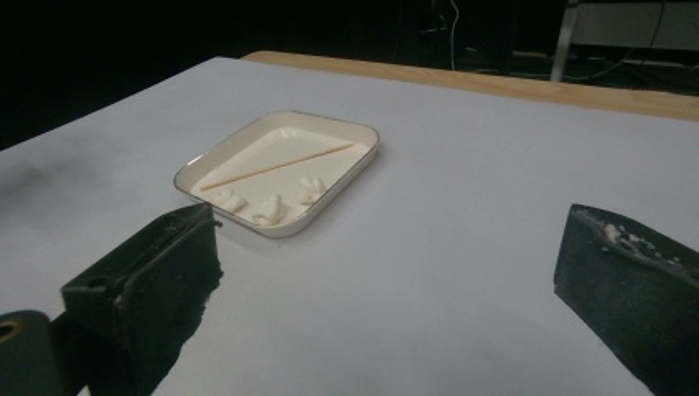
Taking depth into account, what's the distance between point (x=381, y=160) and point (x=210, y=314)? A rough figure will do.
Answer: 188 millimetres or so.
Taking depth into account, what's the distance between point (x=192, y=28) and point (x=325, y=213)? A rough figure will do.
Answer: 1114 millimetres or so.
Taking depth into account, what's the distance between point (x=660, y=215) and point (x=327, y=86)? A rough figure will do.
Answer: 371 millimetres or so.
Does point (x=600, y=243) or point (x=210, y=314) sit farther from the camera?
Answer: I'd go with point (x=210, y=314).
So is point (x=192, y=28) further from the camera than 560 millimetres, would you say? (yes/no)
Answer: yes
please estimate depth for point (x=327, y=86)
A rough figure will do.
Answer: It's roughly 474 millimetres from the lens.
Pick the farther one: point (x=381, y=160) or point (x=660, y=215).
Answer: Point (x=381, y=160) is farther.
